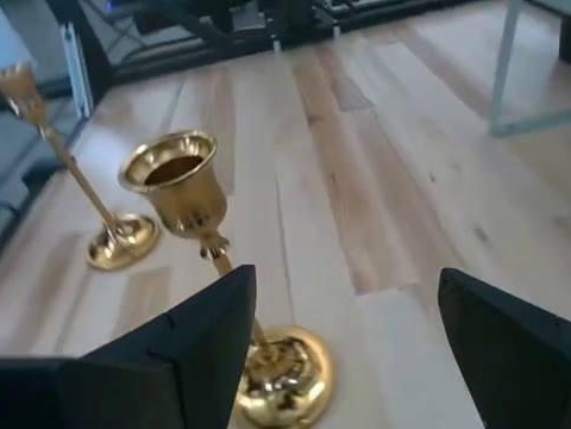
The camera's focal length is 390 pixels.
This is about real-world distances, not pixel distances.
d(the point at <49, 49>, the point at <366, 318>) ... 85.4 cm
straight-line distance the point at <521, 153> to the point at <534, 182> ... 4.4 cm
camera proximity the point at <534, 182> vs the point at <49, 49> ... The point at <534, 182>
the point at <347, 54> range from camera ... 58.7 cm
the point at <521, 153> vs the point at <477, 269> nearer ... The point at <477, 269>
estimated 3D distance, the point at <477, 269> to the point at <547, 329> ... 20.1 cm
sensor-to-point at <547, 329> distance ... 6.6 cm
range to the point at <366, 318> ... 24.3 cm
